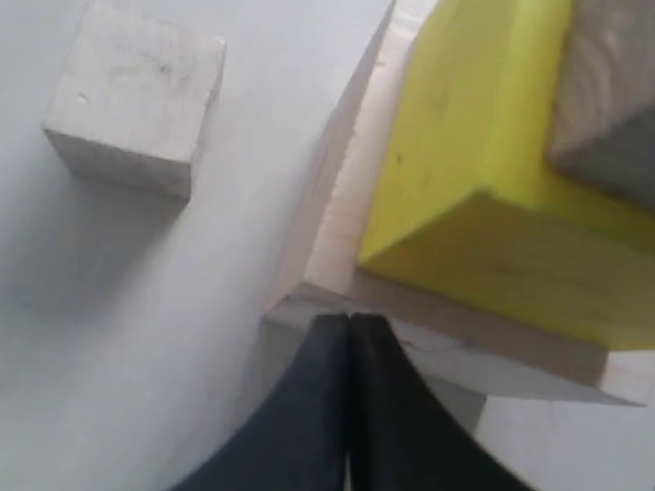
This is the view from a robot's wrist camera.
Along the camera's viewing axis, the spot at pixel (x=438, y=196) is 8.8 centimeters out.
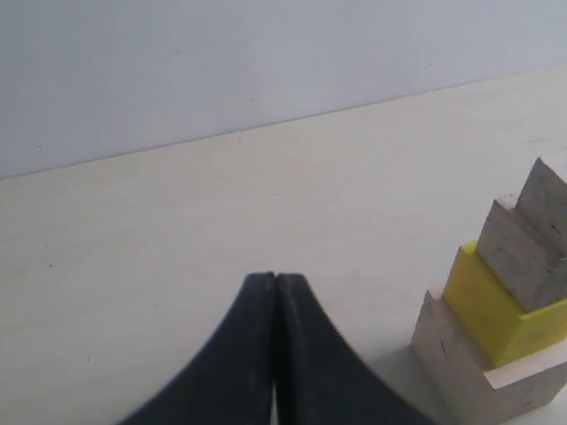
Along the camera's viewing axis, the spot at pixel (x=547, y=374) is 36.5 centimeters out.
